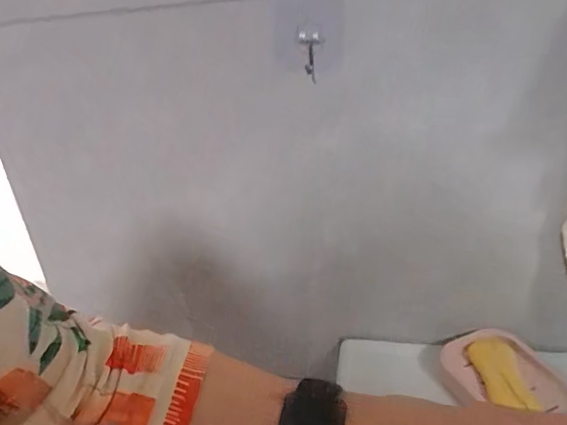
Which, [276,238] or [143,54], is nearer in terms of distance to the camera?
[143,54]

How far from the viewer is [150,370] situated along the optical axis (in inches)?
10.96

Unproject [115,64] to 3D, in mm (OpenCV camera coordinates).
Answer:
(-144, -127, 411)

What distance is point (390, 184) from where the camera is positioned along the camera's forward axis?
1.416 feet

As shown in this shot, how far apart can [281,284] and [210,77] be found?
22.0 cm

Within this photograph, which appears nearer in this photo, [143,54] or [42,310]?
[42,310]

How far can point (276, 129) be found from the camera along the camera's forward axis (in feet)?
1.379

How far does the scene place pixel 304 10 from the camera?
14.09 inches

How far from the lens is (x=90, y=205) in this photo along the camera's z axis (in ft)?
1.670

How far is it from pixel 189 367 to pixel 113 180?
0.264 meters

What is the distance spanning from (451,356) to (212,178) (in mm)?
285

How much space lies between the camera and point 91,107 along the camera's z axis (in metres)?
0.449

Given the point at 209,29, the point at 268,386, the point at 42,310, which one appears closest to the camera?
the point at 42,310

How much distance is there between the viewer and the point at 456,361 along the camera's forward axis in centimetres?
45.2

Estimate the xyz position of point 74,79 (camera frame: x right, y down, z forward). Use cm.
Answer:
(-18.9, -12.1, 43.4)

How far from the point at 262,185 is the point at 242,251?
7.8cm

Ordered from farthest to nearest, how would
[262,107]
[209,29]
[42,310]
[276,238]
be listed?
[276,238] → [262,107] → [209,29] → [42,310]

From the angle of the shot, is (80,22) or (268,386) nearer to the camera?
(268,386)

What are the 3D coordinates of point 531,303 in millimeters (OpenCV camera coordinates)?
(224, 82, 433)

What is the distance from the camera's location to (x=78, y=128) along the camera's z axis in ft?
1.530

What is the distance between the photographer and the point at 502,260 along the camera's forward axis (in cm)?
42.8

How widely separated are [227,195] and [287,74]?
13.5 centimetres

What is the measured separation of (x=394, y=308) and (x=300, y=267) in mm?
102
